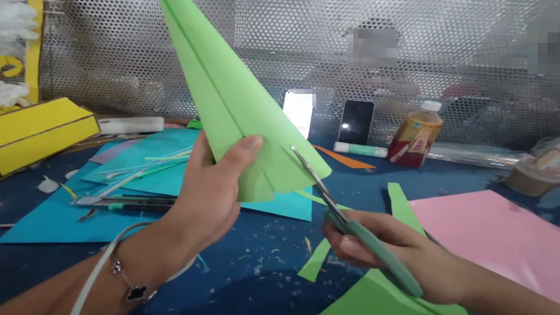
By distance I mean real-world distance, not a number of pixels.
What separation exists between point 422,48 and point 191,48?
55.1 cm

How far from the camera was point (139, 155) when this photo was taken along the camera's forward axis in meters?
0.488

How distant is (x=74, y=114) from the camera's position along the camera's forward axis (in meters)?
0.460

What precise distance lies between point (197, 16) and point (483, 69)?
0.660 meters

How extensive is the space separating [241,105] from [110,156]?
0.394 m

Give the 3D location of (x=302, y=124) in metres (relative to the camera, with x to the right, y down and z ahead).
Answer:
(0.056, -0.114, 0.632)

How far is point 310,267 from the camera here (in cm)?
33.6

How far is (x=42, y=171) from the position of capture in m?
0.430

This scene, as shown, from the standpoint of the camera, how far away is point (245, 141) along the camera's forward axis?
0.708ft

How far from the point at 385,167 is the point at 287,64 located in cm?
37.1

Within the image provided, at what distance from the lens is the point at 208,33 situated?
208 millimetres

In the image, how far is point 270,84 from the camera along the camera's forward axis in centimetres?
58.4

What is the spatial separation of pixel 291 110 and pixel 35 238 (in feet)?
1.738

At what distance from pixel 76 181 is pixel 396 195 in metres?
0.532

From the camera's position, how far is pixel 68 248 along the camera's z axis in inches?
12.51

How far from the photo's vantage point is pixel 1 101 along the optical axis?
0.465 m

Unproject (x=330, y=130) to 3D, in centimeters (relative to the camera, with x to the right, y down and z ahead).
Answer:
(12.6, -9.6, 64.9)

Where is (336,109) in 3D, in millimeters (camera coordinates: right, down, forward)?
(137, -160, 611)
